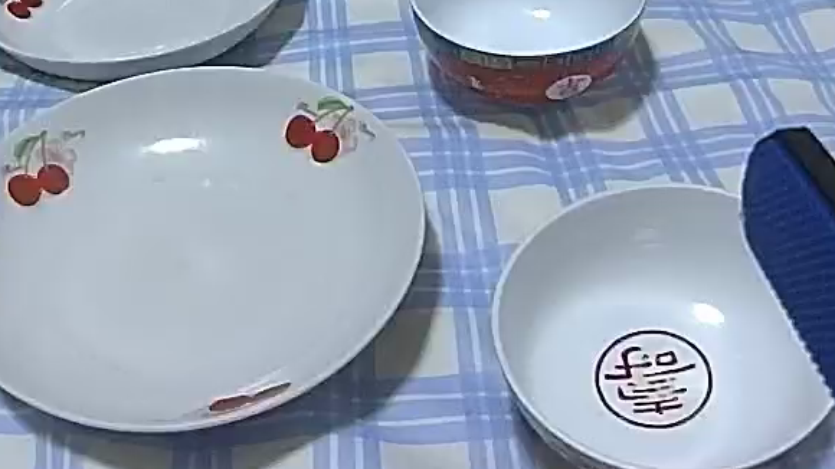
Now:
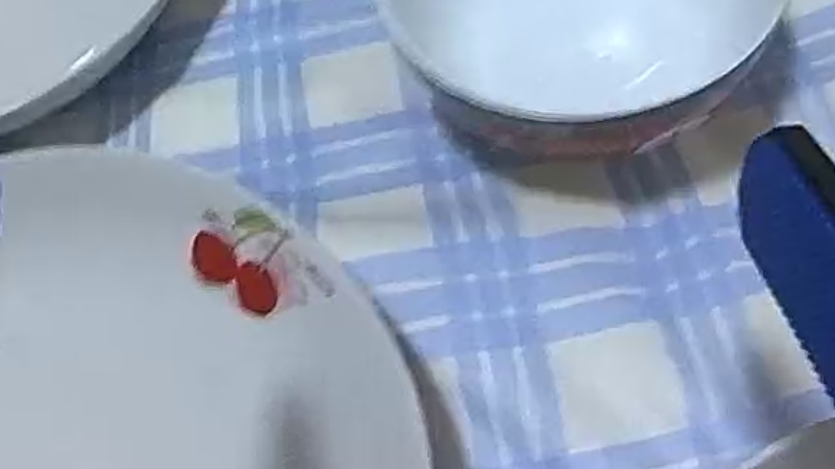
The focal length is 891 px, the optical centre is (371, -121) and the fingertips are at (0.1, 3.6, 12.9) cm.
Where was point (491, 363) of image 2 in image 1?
[456, 197]
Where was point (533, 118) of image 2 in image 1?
[493, 54]
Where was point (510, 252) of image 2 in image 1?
[471, 145]
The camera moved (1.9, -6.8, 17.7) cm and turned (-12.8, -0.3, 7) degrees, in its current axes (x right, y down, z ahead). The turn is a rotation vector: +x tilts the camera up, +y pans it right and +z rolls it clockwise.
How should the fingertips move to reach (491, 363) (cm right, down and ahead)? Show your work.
Match in image 1: (456, 197)
Lens distortion: too large to triangulate
Estimated depth ~ 18.3 cm
Right of the camera ~ 2.8 cm
Down from the camera ~ 11.2 cm
Offset = (right, down, depth) - fingertips = (2.8, 11.2, 18.3) - (0.1, 3.6, 12.9) = (2.7, 7.6, 5.4) cm
Is that point where the fingertips would close? no
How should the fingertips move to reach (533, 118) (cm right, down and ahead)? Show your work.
Match in image 1: (493, 54)
Lens distortion: small
With the camera's turn undone = (493, 54) rotated by (12.8, 0.3, -7) degrees = (504, -163)
Parallax in y = -163 - 118 = -281 px
Pixels from centre = -163 - (-121) = -42 px
Depth = (focal length * move down - pixels from centre * move ahead) / parallax = (891 * (-6.8) - (-42) * 17.7) / (-281) = (-6058.8 - (-743.4)) / (-281) = -5315.4 / (-281) = 18.9 cm
Right of the camera ~ 3.6 cm
Down from the camera ~ 5.3 cm
Offset = (right, down, depth) - fingertips = (3.6, 5.3, 18.9) - (0.1, 3.6, 12.9) = (3.5, 1.7, 6.0) cm
Is that point where the fingertips would close? no
